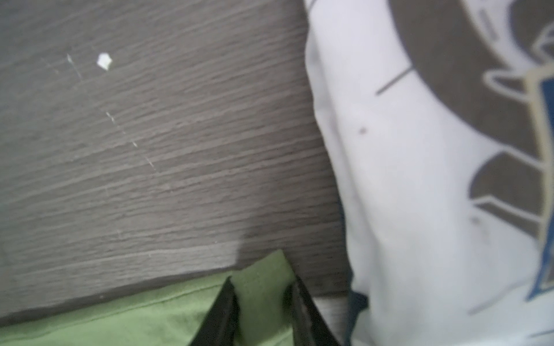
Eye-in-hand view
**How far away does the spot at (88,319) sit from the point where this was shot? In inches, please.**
4.4 inches

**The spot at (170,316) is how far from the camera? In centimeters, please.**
10.3 centimeters

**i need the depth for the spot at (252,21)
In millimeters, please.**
81 millimeters

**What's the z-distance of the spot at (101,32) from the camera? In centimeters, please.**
9.1 centimeters

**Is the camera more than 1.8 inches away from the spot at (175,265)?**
yes

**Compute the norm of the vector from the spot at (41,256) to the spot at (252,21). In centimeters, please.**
16.9 centimeters

